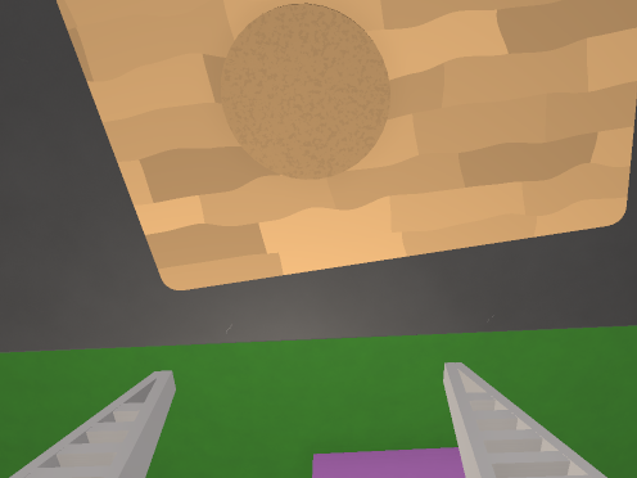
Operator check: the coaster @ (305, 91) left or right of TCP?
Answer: Left.
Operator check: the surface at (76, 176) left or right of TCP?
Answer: Left.
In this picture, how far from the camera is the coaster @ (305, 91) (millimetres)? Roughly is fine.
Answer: 303 millimeters.
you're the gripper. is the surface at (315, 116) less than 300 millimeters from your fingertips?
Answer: Yes.
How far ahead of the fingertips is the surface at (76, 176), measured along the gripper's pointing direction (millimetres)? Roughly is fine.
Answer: 207 millimeters.
